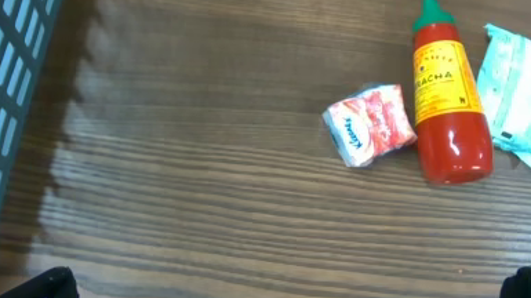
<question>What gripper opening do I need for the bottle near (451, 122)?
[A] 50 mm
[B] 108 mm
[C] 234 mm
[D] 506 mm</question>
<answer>[A]</answer>
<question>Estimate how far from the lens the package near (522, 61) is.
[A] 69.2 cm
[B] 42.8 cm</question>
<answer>[B]</answer>
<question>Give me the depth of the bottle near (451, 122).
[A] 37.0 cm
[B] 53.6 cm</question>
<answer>[A]</answer>
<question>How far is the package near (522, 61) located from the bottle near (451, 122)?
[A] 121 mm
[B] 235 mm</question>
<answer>[A]</answer>
